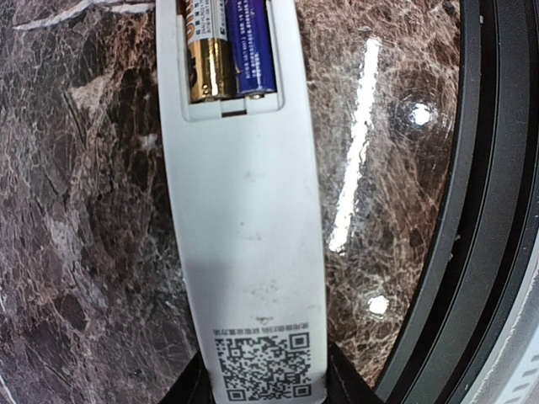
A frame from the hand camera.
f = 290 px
### What's the hand-relative offset to the remote control at (240, 210)? A rough figure will do.
1 cm left, then 6 cm up, then 0 cm back.

### Robot, how far are your fingertips from the QR code at (264, 367)? A rough figure will do.
2 cm.

